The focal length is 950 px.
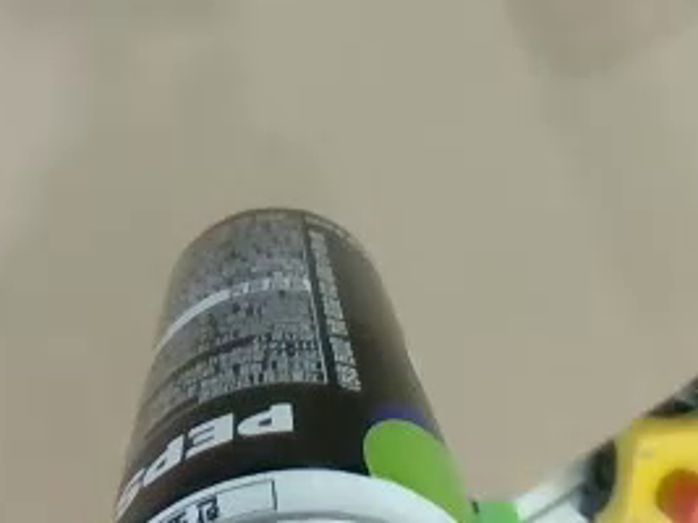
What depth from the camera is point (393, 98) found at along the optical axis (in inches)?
15.49

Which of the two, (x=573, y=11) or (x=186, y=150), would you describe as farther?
(x=573, y=11)

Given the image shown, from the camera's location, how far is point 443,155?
404 millimetres

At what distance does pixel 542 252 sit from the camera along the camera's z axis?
0.424 m

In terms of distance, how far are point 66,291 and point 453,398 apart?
6.92 inches

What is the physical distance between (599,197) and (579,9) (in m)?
0.086

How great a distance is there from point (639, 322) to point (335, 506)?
14.32 inches

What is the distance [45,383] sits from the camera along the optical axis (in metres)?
0.367

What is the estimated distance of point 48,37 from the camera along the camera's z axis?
0.348 meters

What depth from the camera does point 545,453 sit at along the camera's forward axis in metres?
0.441

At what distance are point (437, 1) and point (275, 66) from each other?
7.7 centimetres

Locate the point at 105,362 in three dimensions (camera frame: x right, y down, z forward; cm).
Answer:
(-9.8, 4.1, 37.3)

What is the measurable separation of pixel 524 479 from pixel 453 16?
0.706 ft

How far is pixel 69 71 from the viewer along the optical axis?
13.87 inches

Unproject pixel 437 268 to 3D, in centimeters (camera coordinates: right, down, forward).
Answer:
(3.9, 0.3, 41.0)

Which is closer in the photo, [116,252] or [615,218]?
[116,252]

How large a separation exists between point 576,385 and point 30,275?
0.253 meters

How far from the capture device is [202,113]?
1.216 ft

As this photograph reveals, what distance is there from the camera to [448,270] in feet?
1.351

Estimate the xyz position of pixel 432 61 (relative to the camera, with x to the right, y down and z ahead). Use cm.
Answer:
(3.6, -8.5, 39.6)

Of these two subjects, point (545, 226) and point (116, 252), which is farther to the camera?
point (545, 226)
